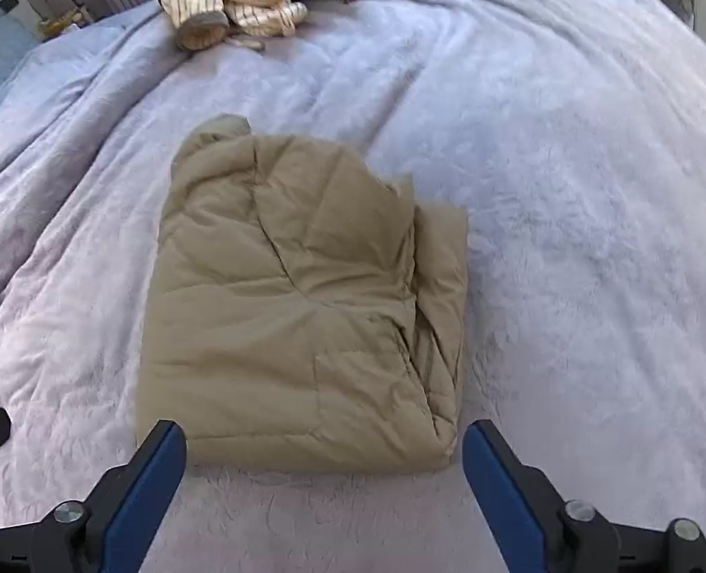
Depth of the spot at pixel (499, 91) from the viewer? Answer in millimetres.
approx. 525 millimetres
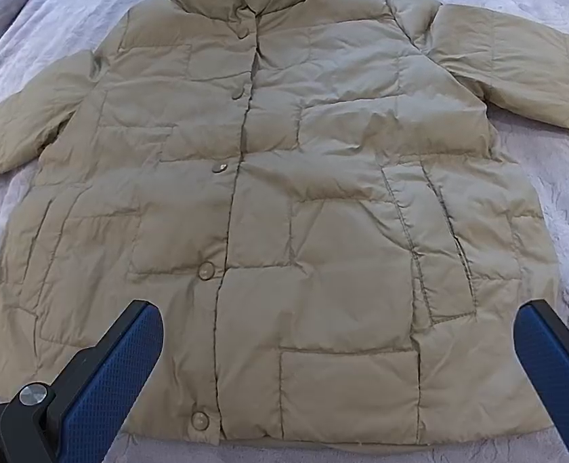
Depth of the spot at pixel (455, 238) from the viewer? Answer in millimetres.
approx. 315 millimetres
